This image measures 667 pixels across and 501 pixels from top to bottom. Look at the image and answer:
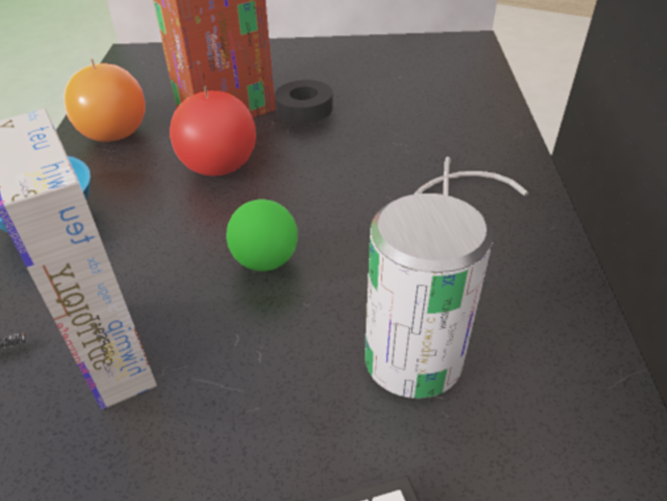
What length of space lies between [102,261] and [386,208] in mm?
161

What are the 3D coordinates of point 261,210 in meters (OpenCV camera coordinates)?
(-0.055, -0.030, 0.447)

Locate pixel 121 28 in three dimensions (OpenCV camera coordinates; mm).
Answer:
(-317, -331, 879)

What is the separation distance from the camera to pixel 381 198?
55.0 cm

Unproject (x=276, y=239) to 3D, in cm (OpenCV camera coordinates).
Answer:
(-4.4, -0.8, 44.4)

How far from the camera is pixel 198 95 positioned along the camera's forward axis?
21.74 inches

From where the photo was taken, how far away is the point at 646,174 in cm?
67.5

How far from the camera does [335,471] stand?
345 millimetres

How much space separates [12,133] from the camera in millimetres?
316

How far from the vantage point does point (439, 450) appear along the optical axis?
14.01 inches

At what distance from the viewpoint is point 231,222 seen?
0.454m

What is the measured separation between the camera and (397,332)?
0.343 meters

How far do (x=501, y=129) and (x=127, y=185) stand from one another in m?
0.390

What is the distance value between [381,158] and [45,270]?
0.376 metres

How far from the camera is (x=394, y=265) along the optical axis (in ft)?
1.024
